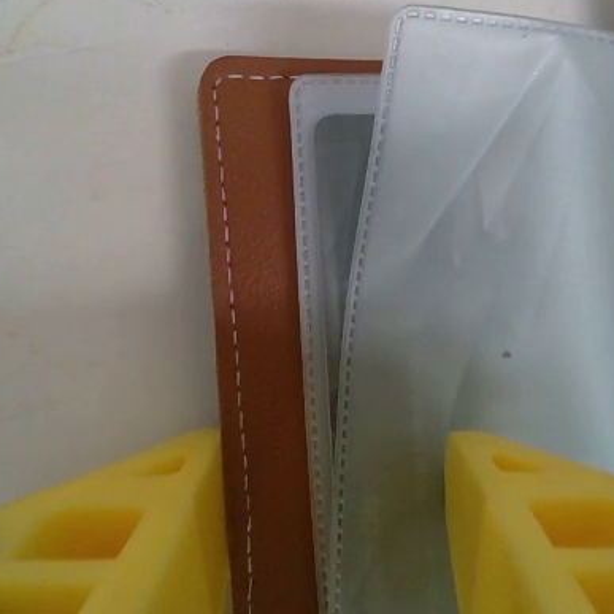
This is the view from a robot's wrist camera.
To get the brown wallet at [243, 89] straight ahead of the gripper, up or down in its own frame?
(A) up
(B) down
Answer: A
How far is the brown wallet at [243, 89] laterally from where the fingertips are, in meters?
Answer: 0.015 meters to the left
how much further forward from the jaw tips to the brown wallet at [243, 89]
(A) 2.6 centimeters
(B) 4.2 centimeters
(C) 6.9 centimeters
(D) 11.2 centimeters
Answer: A
